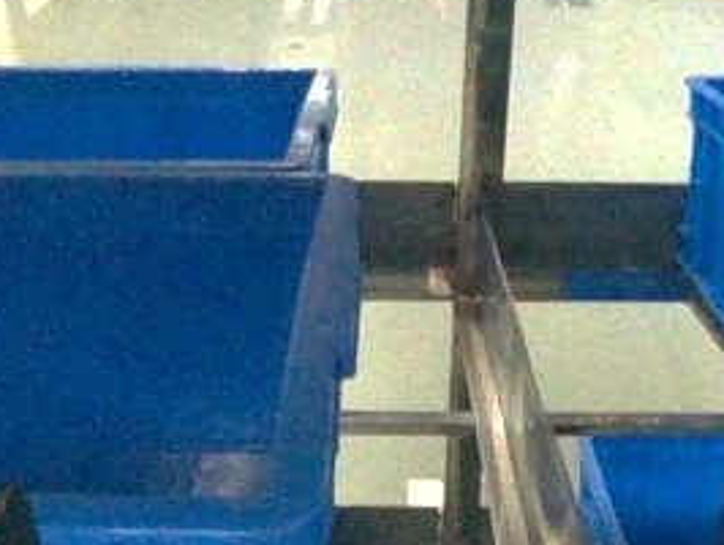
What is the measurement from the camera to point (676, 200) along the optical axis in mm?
1023

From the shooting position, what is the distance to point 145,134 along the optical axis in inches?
38.01

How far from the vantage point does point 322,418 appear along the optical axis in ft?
1.180

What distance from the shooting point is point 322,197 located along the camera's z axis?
0.570 metres

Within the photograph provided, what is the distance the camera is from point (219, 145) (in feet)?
3.166

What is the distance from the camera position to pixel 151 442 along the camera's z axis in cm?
61.8

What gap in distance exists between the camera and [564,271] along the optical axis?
1011 millimetres
